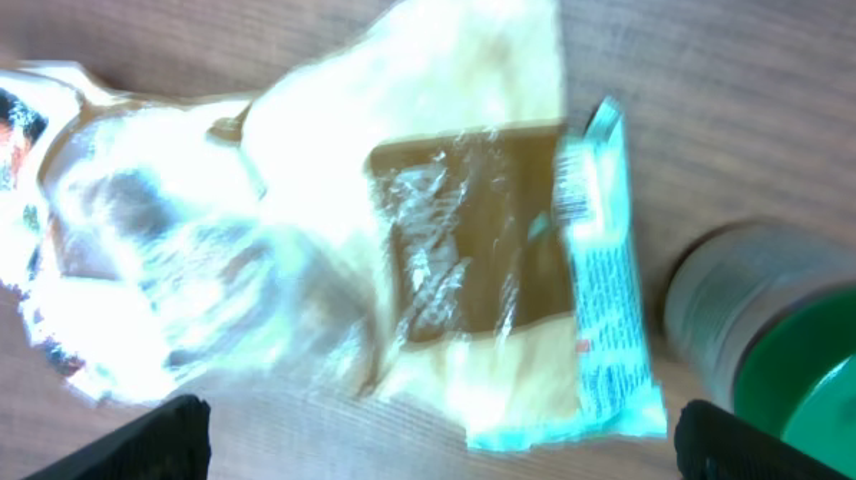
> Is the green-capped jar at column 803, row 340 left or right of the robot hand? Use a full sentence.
Relative to the gripper, the green-capped jar at column 803, row 340 is on the right.
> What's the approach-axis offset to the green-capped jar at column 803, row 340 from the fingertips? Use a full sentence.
Along the tool axis, the green-capped jar at column 803, row 340 sits beyond the tool tip by 2.8 cm.
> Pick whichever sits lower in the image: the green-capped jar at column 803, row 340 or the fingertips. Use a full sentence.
The fingertips are lower in the image.
